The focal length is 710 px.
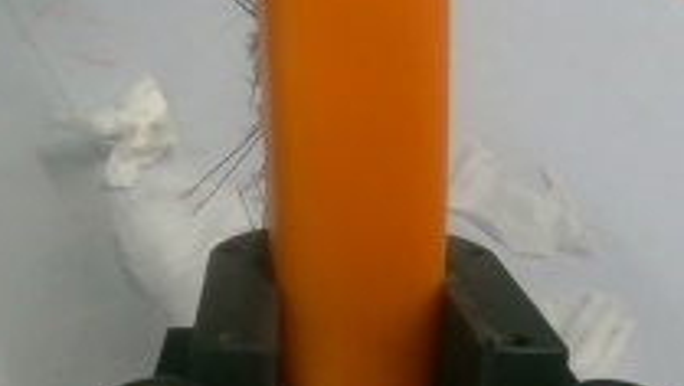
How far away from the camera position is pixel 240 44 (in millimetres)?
315

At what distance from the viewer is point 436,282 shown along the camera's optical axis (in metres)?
0.09

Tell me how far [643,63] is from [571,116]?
0.184ft

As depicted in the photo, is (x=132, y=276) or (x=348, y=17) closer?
(x=348, y=17)

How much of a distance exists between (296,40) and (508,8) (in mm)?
294

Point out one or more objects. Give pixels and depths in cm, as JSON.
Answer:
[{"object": "brush", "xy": [351, 106], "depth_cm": 8.3}]

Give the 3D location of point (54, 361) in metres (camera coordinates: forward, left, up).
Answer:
(0.215, 0.091, -0.053)

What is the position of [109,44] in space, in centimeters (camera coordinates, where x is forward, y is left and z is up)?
(30.4, 10.0, 6.4)

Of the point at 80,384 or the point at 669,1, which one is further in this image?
the point at 669,1

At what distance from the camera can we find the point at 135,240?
0.799ft

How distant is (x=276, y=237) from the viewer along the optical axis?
0.290 ft

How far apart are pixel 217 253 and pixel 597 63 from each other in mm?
282

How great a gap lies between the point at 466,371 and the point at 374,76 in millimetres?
35

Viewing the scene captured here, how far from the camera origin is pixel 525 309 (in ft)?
0.28

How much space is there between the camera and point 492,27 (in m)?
0.34

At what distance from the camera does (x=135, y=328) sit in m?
0.23

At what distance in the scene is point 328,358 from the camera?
0.09 metres

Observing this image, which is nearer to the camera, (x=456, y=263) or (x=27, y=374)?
(x=456, y=263)
